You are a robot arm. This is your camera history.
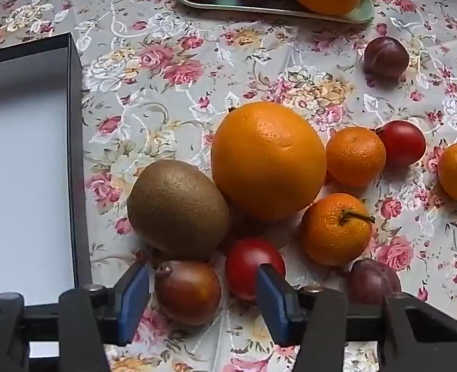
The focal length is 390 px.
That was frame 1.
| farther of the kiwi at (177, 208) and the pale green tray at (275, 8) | The pale green tray |
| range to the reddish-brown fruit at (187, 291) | 19.6cm |
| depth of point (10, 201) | 23.4cm |
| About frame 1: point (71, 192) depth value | 20.2cm |
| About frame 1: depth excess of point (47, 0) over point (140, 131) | 5.6cm |
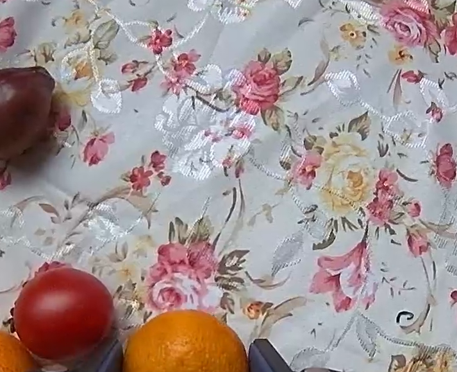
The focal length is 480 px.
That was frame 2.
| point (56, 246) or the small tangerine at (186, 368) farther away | Point (56, 246) |
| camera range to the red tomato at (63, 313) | 14.6cm |
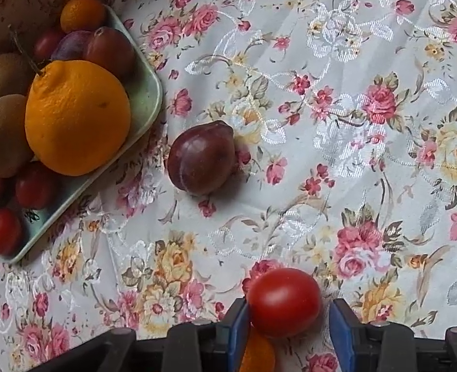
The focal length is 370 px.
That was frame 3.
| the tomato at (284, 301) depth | 15.6cm |
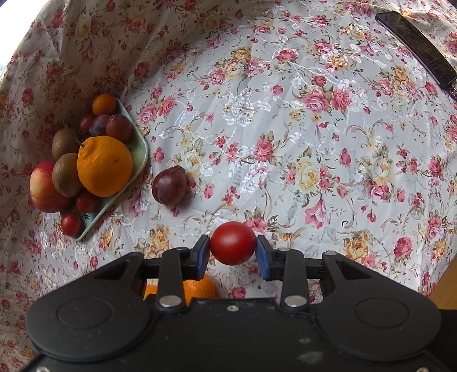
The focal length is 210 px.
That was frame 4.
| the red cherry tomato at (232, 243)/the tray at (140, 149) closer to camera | The red cherry tomato |
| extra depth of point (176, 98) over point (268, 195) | 4.0cm |
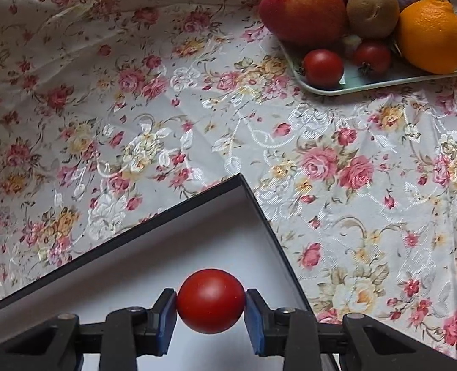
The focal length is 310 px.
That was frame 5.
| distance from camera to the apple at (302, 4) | 22.0cm |
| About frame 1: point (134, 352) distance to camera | 20.5cm |
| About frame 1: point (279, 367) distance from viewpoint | 20.0cm |
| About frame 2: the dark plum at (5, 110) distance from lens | 16.4cm |
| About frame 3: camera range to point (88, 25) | 24.8cm |
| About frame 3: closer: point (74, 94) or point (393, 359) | Point (393, 359) |
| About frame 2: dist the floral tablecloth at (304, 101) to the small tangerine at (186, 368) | 11.8cm |
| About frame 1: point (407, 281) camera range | 23.2cm |
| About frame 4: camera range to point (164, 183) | 19.7cm |
